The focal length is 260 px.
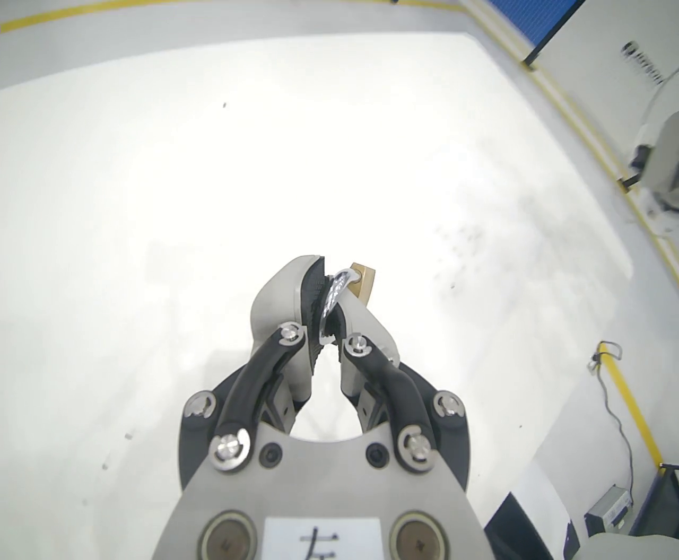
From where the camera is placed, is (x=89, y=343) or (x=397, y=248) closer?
(x=89, y=343)

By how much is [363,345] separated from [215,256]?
17.6cm

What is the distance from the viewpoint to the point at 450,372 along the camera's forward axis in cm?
25.6

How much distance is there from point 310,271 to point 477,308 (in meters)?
0.253

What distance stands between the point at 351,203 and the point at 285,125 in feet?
0.377

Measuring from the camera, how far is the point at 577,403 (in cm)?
117.1

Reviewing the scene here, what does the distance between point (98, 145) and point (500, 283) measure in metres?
0.446

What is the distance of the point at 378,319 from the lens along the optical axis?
0.247 m

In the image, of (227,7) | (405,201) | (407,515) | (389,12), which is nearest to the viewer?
(407,515)

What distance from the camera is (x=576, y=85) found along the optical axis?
1.946m

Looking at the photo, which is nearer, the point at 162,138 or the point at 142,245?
the point at 142,245

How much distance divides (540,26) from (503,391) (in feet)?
10.815

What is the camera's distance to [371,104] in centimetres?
33.0

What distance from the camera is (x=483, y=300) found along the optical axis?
293 mm

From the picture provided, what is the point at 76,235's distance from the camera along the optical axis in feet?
0.618

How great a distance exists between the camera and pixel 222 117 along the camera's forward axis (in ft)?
0.841

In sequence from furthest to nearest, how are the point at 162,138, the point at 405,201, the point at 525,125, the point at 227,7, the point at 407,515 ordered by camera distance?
the point at 227,7, the point at 525,125, the point at 405,201, the point at 162,138, the point at 407,515

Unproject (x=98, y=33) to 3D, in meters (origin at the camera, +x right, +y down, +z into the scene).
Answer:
(-1.060, -1.133, 1.001)

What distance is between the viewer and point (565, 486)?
1029mm

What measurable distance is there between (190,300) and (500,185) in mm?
429

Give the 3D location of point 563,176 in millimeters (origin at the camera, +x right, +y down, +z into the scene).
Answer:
(431, -193, 441)

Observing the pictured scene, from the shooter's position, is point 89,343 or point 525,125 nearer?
point 89,343

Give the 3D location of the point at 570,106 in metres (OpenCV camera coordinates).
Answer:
(2.168, -1.566, 2.071)
